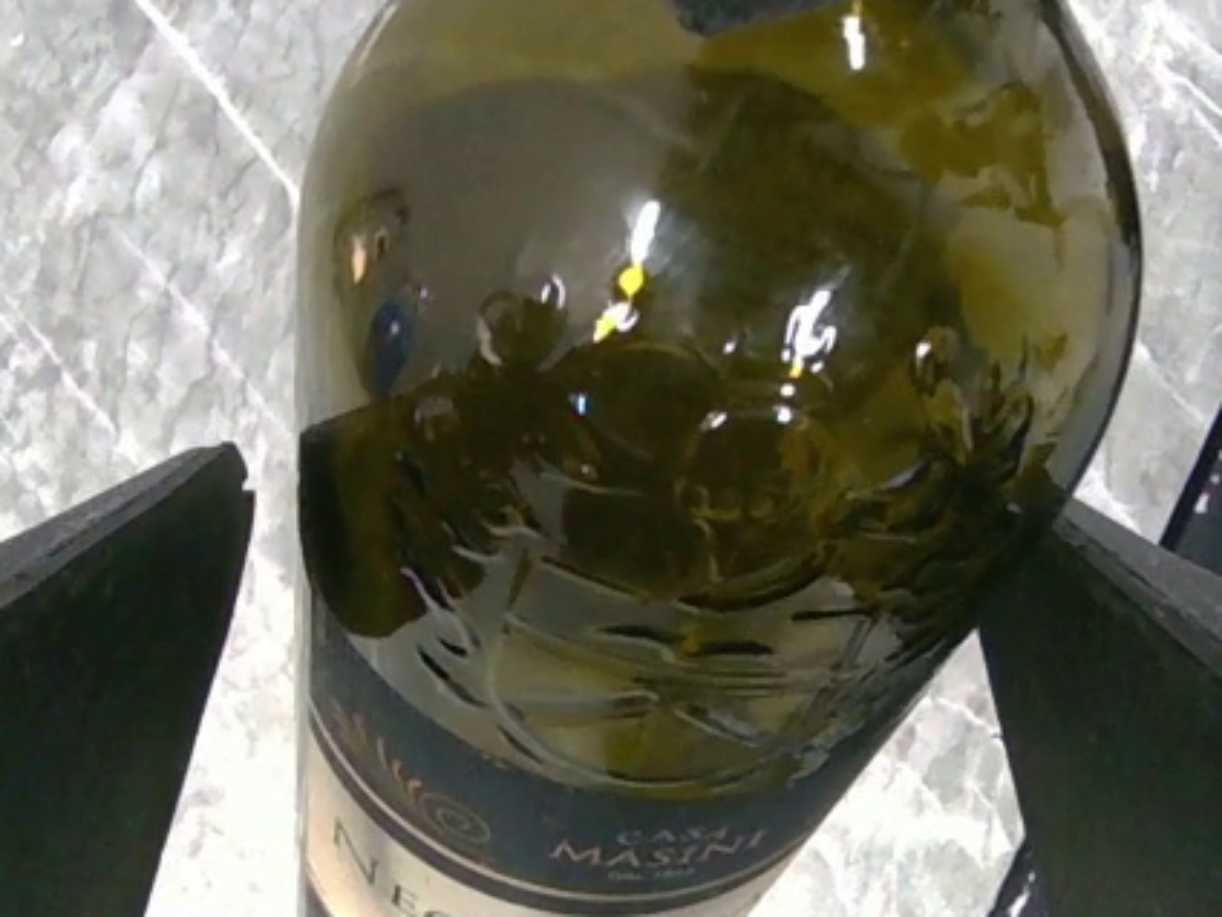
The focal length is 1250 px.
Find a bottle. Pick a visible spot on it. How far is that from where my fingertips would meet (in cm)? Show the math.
Where the fingertips would meet: at (602, 483), depth ≈ 14.9 cm
Bottle: at (721, 272), depth ≈ 8.5 cm
Forward = object depth - fingertip depth = 8.5 - 14.9 = -6.4 cm
Right of the fingertips ≈ 1.1 cm
Down from the fingertips ≈ -2.2 cm
Total distance = √(forward² + right² + down²) = √((-6.4)² + 1.1² + (-2.2)²) = 6.9 cm
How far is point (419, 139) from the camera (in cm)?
9.3
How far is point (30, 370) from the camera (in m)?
0.320
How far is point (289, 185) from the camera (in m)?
0.335
